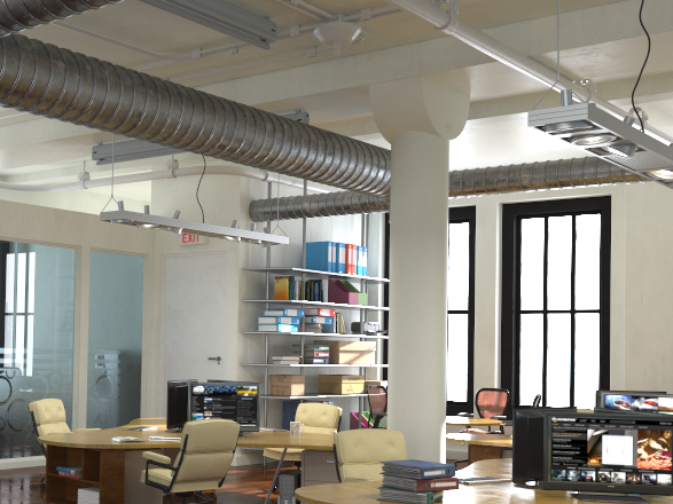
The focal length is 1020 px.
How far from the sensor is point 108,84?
7444mm

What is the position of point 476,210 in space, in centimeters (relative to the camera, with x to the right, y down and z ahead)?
(205, -62, 1688)

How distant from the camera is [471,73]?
9780 mm

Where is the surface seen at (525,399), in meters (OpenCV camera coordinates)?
(3.74, 3.05, 22.55)

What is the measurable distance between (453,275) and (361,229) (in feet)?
21.8

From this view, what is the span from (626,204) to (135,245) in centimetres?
676

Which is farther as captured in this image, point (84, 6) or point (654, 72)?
point (654, 72)

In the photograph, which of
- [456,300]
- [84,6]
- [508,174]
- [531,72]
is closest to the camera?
[84,6]

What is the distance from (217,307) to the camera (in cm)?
1464

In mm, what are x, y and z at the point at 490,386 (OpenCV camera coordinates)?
(2239, 2058, 16503)

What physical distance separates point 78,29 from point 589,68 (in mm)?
4413

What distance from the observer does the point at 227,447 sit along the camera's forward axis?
9.09 m

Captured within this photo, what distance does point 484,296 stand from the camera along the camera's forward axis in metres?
16.7

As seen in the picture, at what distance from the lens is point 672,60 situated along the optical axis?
9.62m

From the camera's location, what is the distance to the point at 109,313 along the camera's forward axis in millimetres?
14430

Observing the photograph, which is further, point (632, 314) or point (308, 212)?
point (632, 314)

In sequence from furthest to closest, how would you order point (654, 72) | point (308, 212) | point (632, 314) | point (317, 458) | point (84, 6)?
point (632, 314), point (308, 212), point (654, 72), point (317, 458), point (84, 6)

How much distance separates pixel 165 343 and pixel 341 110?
550 cm

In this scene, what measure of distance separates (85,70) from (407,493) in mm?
3646

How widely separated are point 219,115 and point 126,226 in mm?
6447

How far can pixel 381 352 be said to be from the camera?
57.6 feet

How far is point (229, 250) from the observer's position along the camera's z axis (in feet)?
47.8
